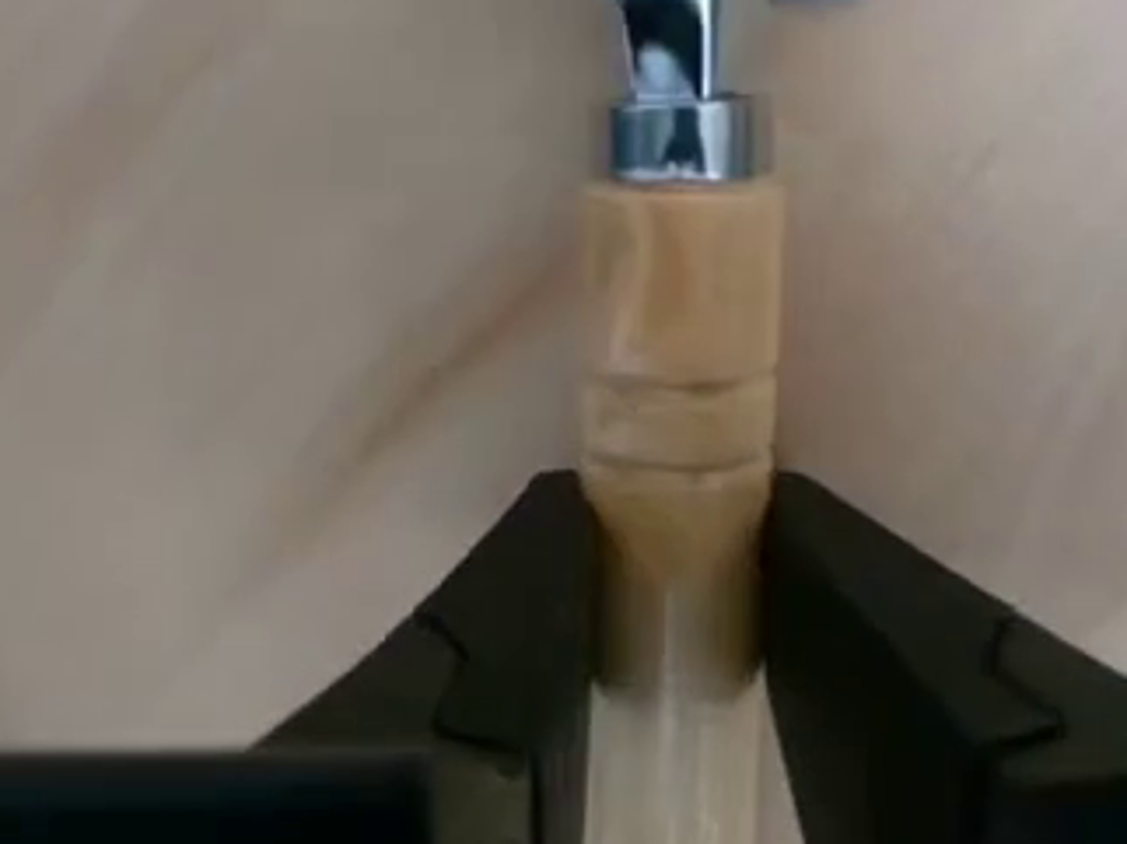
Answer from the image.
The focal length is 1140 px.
the wooden handle how wide
15 millimeters

Measure the wooden handle for me, longest side.
42 millimeters

